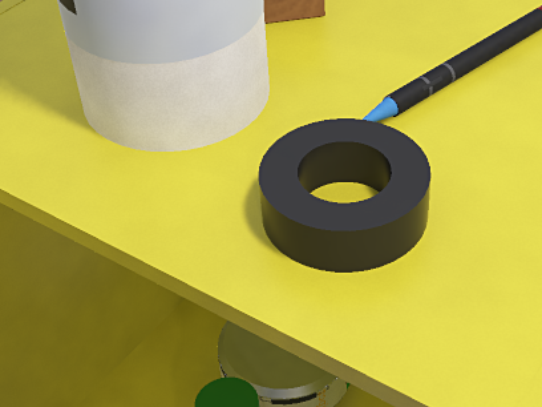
closer to camera (pixel (x=51, y=36) vs pixel (x=274, y=256)): Pixel (x=274, y=256).
the pen at (x=465, y=61) depth: 38.4 cm.
pixel (x=180, y=399) z-depth: 61.3 cm.
pixel (x=237, y=264) or pixel (x=23, y=133) in front: Pixel (x=237, y=264).
pixel (x=508, y=353) depth from viewpoint: 28.3 cm.
the pen at (x=465, y=61) to pixel (x=274, y=256) straight line: 12.6 cm.
